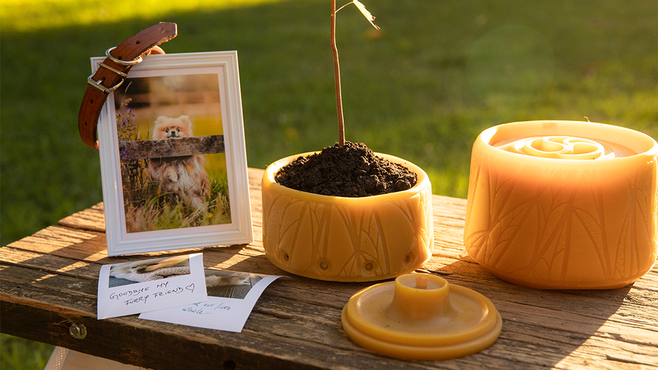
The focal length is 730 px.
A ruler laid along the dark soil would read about 5.4 inches.
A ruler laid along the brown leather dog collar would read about 5.6 inches.
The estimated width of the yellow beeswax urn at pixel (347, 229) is 6.5 inches.
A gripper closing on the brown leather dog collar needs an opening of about 1.1 inches.
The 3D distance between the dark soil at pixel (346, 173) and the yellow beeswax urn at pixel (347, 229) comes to 2.6 inches.
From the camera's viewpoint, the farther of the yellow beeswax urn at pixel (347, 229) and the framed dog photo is the framed dog photo.
